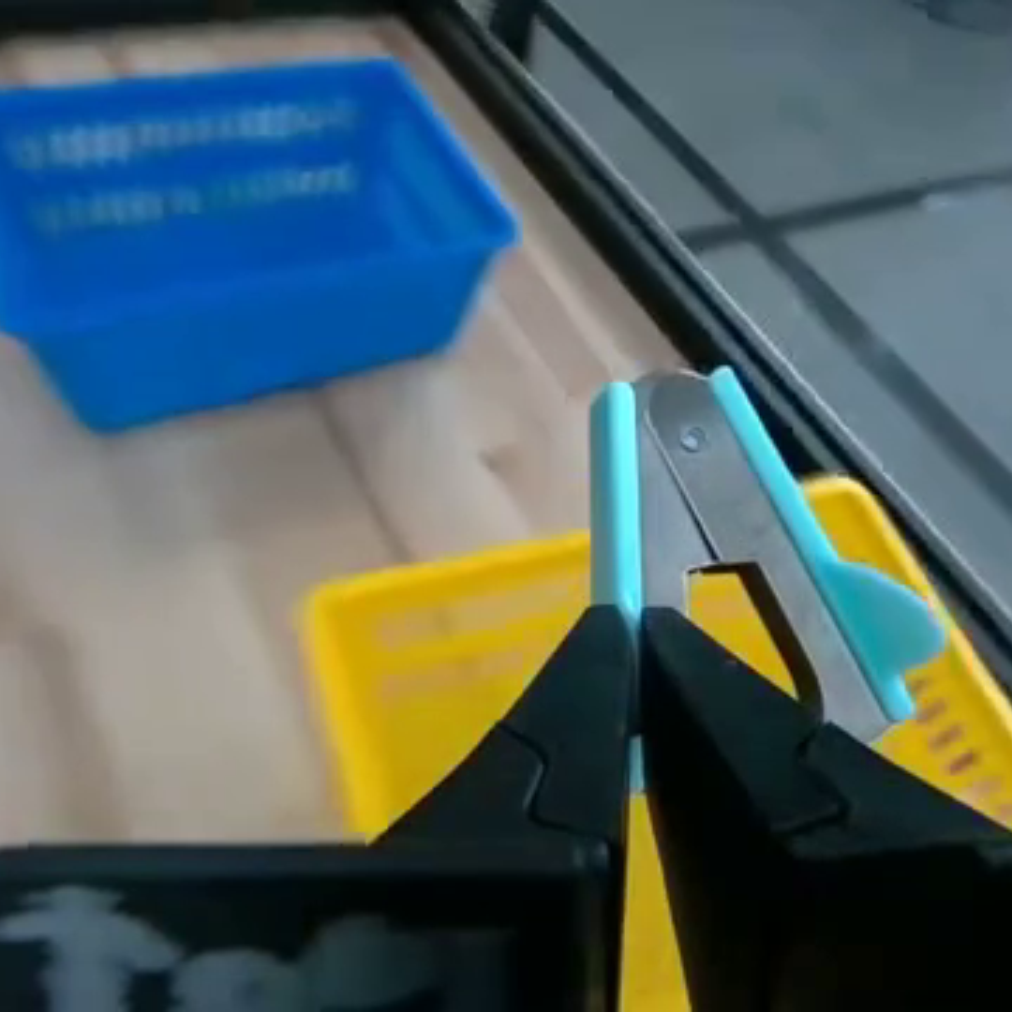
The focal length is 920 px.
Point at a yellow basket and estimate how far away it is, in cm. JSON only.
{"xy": [434, 633], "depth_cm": 22.5}
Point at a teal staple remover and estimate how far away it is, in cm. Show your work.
Position in the image: (701, 510)
Edge pixels: (595, 405), (875, 738)
Size in the image = sqrt((875 - 595)**2 + (738 - 405)**2) = 435 px
Actual size ~ 5.9 cm
Distance from the camera = focal length * actual size / size in the image = 920 * 5.9 / 435 = 12.5 cm
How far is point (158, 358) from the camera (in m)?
0.265
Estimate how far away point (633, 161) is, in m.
2.055
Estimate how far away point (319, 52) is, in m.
0.438
